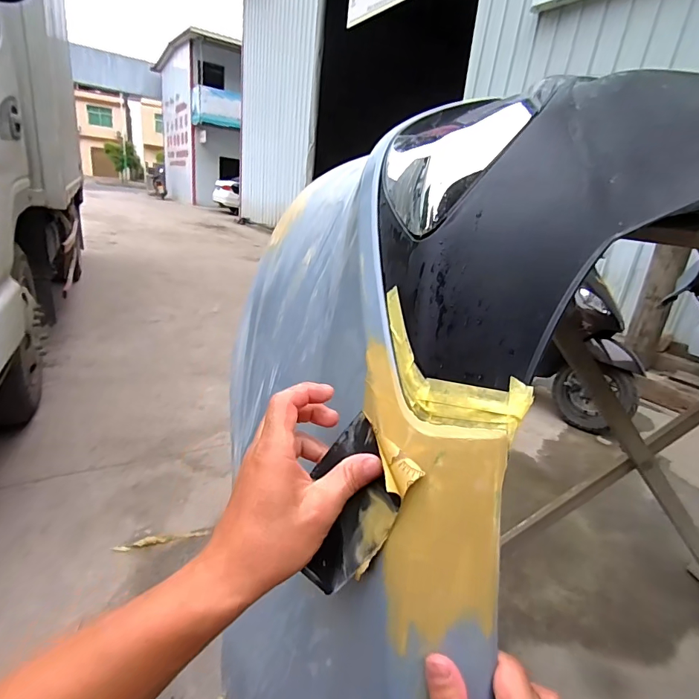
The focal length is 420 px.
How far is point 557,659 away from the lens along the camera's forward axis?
0.994m

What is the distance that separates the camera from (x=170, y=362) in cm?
192.0

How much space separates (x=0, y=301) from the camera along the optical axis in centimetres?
108.9

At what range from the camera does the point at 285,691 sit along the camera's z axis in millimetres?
396

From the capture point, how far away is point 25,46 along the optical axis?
5.405 feet

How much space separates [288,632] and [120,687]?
0.211 metres

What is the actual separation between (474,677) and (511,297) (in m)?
0.248

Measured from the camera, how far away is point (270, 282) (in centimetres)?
56.7

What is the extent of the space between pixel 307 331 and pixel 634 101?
35.2 cm

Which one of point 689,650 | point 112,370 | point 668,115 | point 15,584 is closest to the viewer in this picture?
point 668,115

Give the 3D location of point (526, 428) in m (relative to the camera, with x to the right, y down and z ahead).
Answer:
(0.915, 0.408, 2.156)

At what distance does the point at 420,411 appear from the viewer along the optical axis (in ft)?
0.940

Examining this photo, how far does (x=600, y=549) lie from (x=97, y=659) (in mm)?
1533

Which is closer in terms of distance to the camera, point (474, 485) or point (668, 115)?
point (474, 485)

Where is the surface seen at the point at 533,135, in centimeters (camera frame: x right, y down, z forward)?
(13.9, -16.1, 31.6)

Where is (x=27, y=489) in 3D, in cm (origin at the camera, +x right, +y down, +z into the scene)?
(-101.3, 44.2, 131.7)

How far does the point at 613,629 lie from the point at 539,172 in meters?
1.220

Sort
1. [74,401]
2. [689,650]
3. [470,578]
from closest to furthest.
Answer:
[470,578]
[689,650]
[74,401]

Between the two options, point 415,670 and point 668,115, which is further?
point 668,115

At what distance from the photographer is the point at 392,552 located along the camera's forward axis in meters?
0.279

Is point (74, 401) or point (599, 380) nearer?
point (74, 401)

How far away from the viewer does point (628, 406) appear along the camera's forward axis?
1.969 meters

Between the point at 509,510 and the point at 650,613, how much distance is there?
0.533 meters
